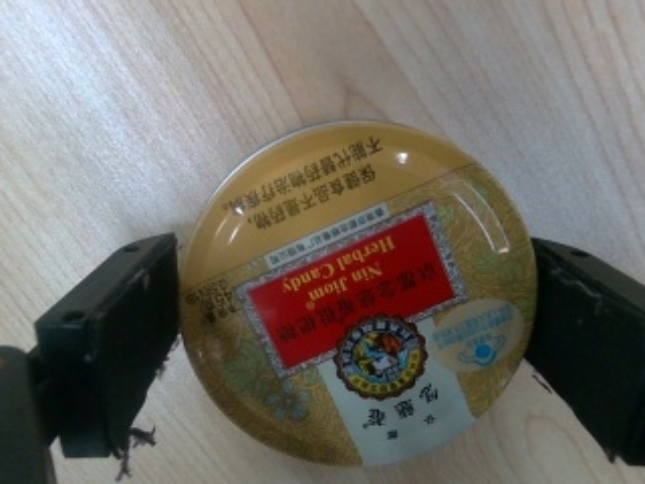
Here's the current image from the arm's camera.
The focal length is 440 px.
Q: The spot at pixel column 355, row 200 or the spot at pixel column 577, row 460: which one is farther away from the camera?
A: The spot at pixel column 577, row 460
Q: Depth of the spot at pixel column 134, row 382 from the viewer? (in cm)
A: 7.2 centimeters
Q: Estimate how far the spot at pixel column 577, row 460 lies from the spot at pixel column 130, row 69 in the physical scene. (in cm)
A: 15.3 centimeters
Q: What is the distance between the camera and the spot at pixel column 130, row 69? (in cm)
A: 9.4 centimeters
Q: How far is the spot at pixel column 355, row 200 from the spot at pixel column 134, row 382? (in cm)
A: 5.0 centimeters
